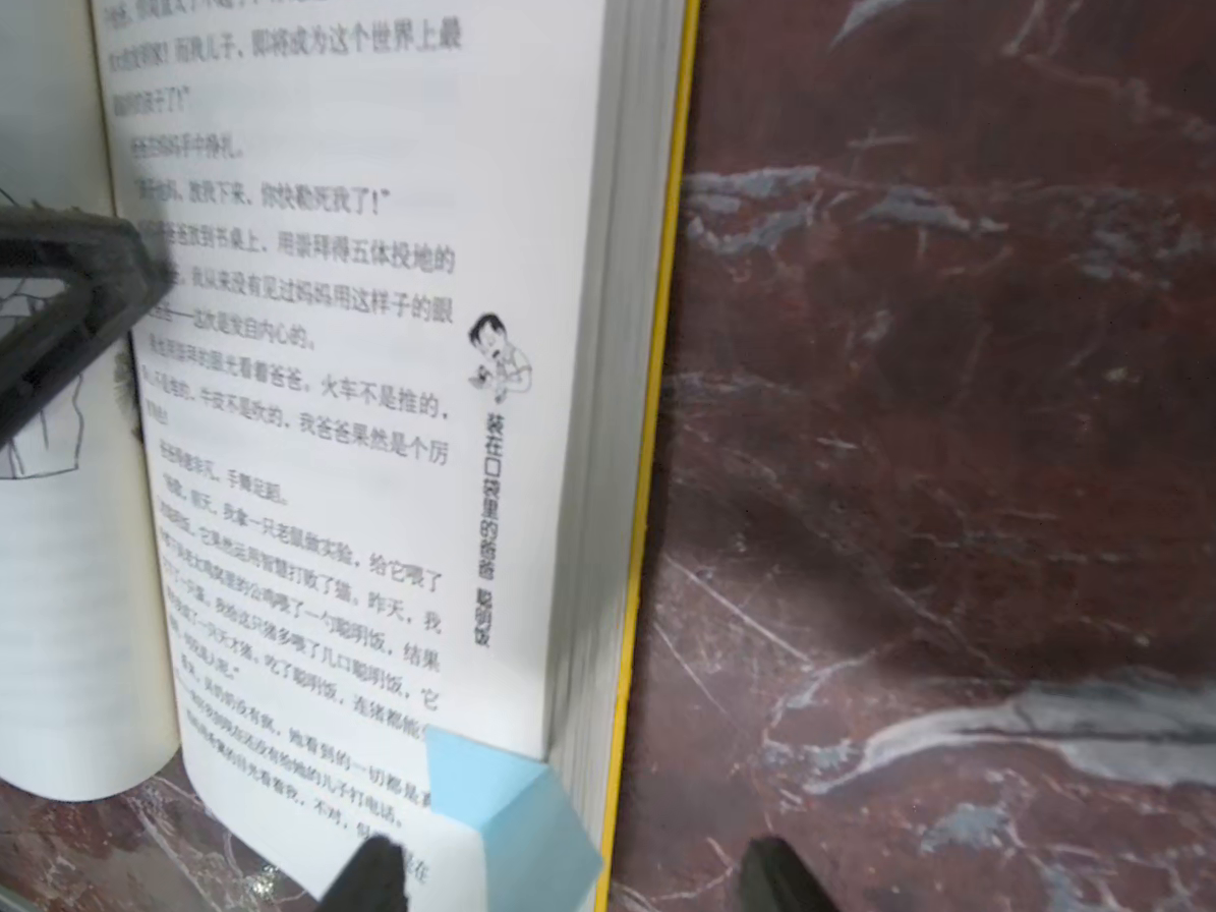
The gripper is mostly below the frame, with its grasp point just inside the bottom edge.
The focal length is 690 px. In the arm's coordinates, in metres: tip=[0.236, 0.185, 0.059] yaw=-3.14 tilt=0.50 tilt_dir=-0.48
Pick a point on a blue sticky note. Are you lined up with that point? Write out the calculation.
Blue sticky note: pixel (495, 789)
Where the gripper would land: (685, 688)
Offset right in the image ≈ -0.027 m
Offset up in the image ≈ -0.011 m
Image right, in the arm's axes = (cos(yaw), sin(yaw)) = (cos(-3.14), sin(-3.14)) = (-1.000, -0.002)
Image up, in the arm's axes = (-sin(yaw), cos(yaw)) = (0.002, -1.000)
Move = offset right * image right + offset up * image up = -0.027 * (-1.000, -0.002) + (-0.011) * (0.002, -1.000) = (0.027, 0.011) m
Target = tip + move = (0.236, 0.185) + (0.027, 0.011) = (0.263, 0.196) m
Length of the move = sqrt(0.027^2 + 0.011^2) = 0.029 m
Lined up (within 0.02 m)? 0.029 >= 0.02, so no
